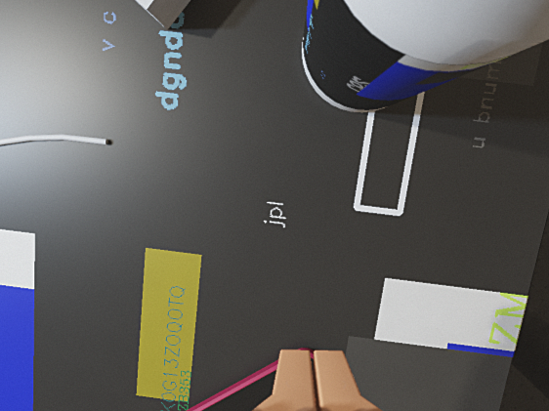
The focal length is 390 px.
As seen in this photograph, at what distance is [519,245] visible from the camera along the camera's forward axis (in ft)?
0.768

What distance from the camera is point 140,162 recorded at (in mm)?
235

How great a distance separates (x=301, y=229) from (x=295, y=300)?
4.6 cm

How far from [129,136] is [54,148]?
0.048m

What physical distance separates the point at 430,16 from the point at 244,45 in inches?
6.50

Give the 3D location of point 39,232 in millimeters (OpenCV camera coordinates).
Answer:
(-149, 17, 243)

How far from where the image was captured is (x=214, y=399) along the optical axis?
24.9cm

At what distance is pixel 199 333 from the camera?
0.819ft

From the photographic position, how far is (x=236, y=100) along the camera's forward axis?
22.7 centimetres

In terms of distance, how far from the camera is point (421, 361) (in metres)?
0.247

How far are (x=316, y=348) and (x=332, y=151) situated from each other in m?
0.126

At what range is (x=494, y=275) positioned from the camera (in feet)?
0.779

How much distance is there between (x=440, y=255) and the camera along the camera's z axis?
237 millimetres

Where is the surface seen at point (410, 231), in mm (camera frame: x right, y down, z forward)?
(83, 16, 235)

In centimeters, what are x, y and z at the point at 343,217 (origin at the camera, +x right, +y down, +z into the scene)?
(4.2, 0.7, 23.5)

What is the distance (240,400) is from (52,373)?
0.427ft

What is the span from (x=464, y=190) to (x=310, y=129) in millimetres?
99

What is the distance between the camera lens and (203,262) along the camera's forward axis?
242 mm
